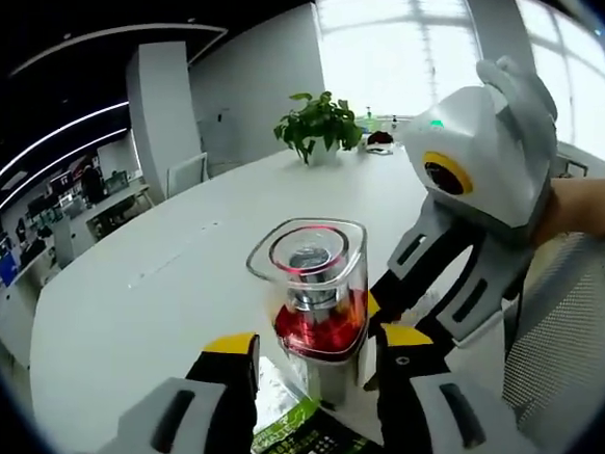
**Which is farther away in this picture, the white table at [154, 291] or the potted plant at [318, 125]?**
the potted plant

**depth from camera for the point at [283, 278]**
about 65 mm

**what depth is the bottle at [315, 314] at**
about 77 mm

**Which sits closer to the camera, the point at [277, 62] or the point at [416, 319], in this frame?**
the point at [416, 319]

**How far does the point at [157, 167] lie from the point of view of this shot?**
about 2133 mm

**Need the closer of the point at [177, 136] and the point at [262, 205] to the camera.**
the point at [262, 205]

